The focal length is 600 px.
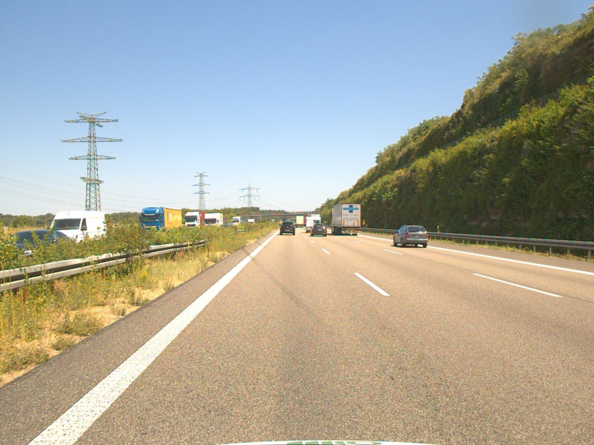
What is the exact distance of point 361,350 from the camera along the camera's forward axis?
7.35m

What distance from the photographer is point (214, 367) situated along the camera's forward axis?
6405 millimetres

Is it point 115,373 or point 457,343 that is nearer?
point 115,373

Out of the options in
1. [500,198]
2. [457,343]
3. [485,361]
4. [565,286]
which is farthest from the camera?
[500,198]

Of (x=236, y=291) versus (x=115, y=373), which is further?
(x=236, y=291)

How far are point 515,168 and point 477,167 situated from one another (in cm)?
1090

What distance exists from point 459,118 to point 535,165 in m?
39.6

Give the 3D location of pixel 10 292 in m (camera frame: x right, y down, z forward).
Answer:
(-4.56, 1.06, 9.59)

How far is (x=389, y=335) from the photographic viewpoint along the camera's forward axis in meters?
8.38

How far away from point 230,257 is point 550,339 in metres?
19.5

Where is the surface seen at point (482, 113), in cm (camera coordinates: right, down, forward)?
(2231, -1254, 7181)

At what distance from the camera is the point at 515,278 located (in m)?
17.0

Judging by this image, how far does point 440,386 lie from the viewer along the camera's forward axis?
568 cm

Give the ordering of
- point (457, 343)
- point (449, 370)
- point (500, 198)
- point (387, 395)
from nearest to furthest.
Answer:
point (387, 395)
point (449, 370)
point (457, 343)
point (500, 198)

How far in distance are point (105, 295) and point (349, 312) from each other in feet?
15.8

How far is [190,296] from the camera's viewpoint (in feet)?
41.1

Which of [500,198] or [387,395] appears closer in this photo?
[387,395]

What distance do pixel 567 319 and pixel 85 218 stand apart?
113ft

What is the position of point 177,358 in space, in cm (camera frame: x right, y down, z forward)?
(-136, 147, 683)

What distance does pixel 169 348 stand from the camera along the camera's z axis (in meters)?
7.22

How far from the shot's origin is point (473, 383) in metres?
5.82

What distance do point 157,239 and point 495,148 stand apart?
36.2 m

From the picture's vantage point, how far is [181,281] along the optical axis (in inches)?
627
